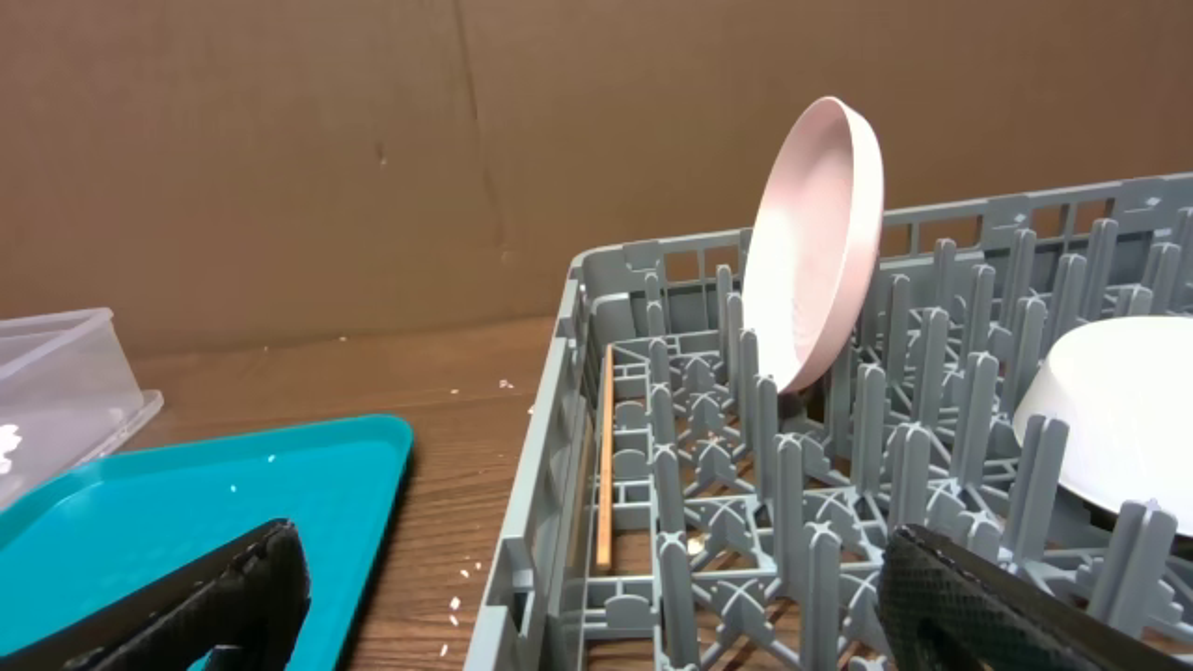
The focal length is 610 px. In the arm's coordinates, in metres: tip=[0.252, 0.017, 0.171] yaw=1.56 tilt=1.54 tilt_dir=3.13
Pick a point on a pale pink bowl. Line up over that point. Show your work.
Pale pink bowl: pixel (817, 224)
Going straight down, the gripper lands: below the picture
Gap right in the picture ≈ 0.145 m
Gap up in the picture ≈ 0.331 m
Picture right, in the arm's axes = (cos(yaw), sin(yaw)) = (cos(1.56), sin(1.56)) = (0.011, 1.000)
Picture up, in the arm's axes = (-sin(yaw), cos(yaw)) = (-1.000, 0.011)
Move = gap right × picture right + gap up × picture up = 0.145 × (0.011, 1.000) + 0.331 × (-1.000, 0.011) = (-0.329, 0.149) m
New position = tip + move = (0.252, 0.017) + (-0.329, 0.149) = (-0.077, 0.166) m
Distance to move = √((-0.329)² + 0.149²) = 0.361 m
Lined up already (within 0.02 m)? 0.361 ≥ 0.02, so no
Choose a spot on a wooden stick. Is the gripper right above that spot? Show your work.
Wooden stick: pixel (606, 379)
Going straight down, the gripper lands: below the picture
Gap right in the picture ≈ -0.013 m
Gap up in the picture ≈ 0.329 m
Picture right, in the arm's axes = (cos(yaw), sin(yaw)) = (cos(1.56), sin(1.56)) = (0.011, 1.000)
Picture up, in the arm's axes = (-sin(yaw), cos(yaw)) = (-1.000, 0.011)
Move = gap right × picture right + gap up × picture up = -0.013 × (0.011, 1.000) + 0.329 × (-1.000, 0.011) = (-0.329, -0.009) m
New position = tip + move = (0.252, 0.017) + (-0.329, -0.009) = (-0.077, 0.008) m
Distance to move = √((-0.329)² + (-0.009)²) = 0.329 m
Lined up (within 0.02 m)? 0.329 ≥ 0.02, so no
